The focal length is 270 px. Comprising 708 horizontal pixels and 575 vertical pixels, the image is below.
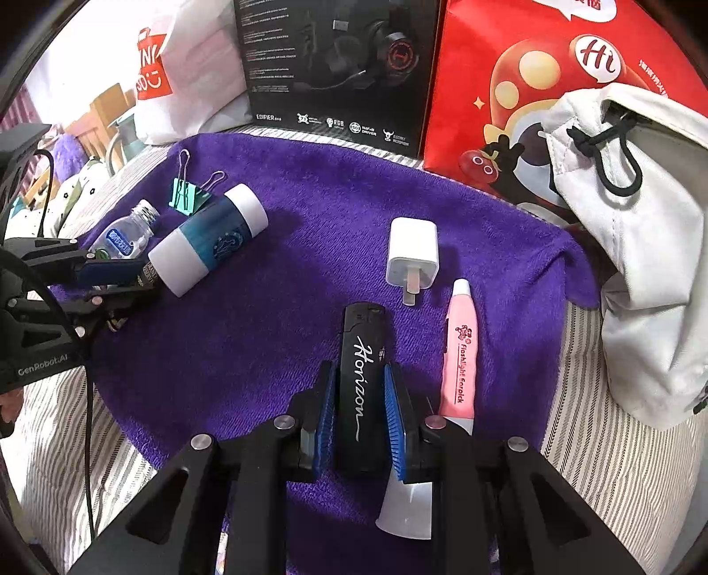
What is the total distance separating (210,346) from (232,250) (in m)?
0.059

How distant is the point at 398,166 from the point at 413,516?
0.604ft

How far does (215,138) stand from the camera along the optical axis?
0.195m

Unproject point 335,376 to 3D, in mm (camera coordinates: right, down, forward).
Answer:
(-10, 32, 113)

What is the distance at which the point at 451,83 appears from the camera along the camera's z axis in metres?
0.142

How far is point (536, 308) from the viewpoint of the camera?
0.121 metres

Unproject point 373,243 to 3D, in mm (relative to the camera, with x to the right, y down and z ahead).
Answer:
(9, -35, 164)

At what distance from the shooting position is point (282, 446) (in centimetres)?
6.8

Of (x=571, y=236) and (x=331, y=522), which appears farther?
(x=571, y=236)

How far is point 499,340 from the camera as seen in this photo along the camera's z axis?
13.1 centimetres

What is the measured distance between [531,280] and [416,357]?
7.8 cm

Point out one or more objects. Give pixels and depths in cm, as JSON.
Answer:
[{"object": "pink flashlight earpick", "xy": [460, 349], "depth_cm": 12.1}, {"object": "black Horizon lighter", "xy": [363, 380], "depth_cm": 11.3}, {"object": "white charger plug", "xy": [412, 254], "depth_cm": 12.9}, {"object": "purple towel", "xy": [309, 199], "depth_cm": 18.4}]

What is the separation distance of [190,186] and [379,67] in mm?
181

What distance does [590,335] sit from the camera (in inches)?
5.45

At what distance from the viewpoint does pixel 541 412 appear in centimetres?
8.7

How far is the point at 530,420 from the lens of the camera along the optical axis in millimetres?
89

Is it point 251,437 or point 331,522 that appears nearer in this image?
point 251,437

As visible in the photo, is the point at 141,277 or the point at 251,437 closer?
the point at 251,437
